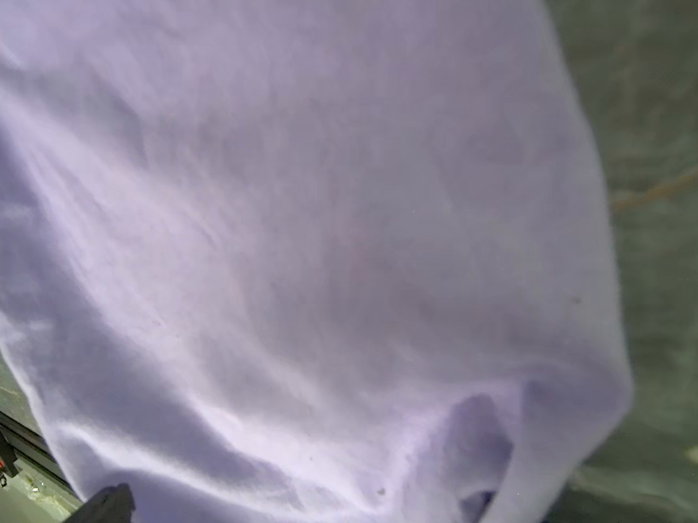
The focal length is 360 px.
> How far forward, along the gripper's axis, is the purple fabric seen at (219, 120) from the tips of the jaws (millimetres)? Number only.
14
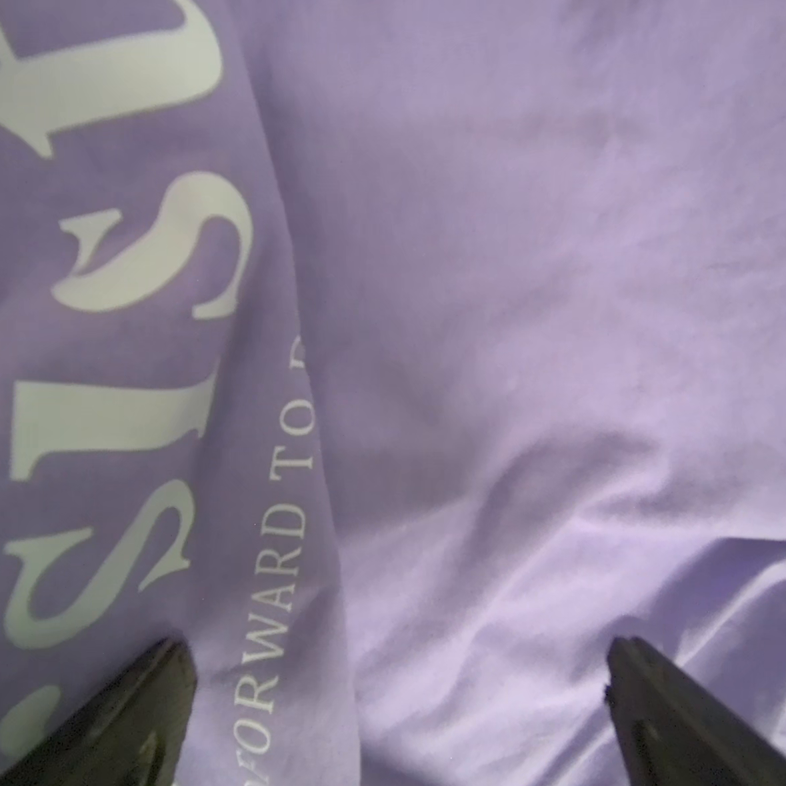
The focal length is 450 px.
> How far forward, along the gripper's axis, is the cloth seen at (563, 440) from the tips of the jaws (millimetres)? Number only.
44
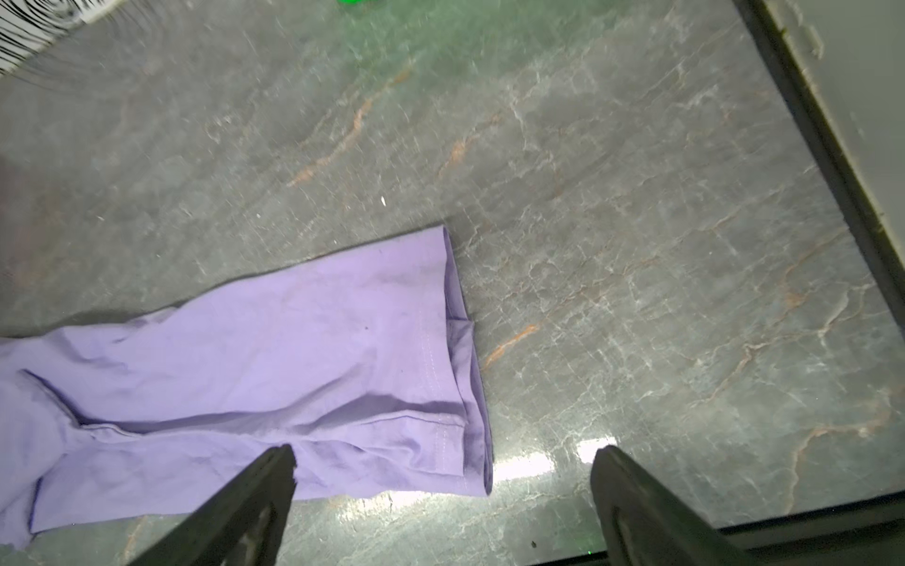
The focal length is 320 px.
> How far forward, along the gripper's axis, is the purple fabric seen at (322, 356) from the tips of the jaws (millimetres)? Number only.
175
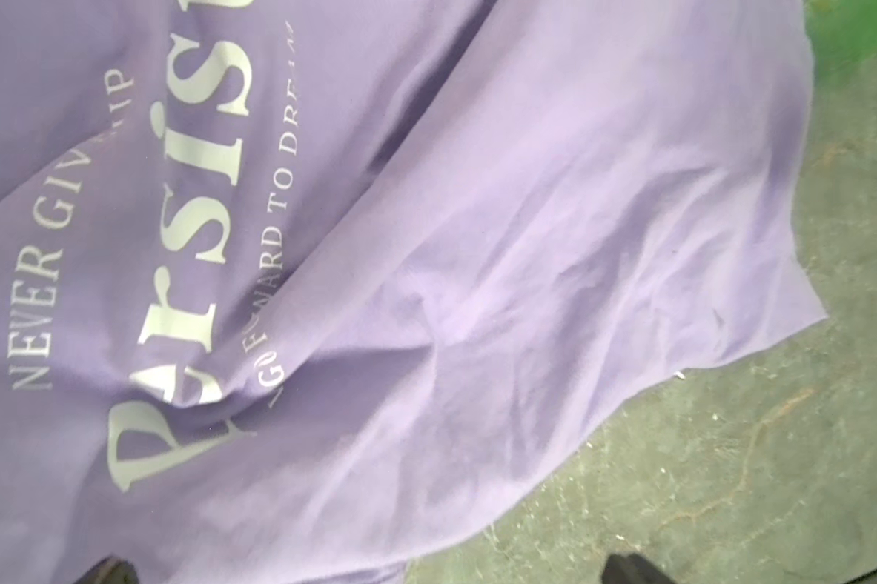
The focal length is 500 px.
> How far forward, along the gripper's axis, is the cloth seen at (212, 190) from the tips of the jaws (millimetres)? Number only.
115
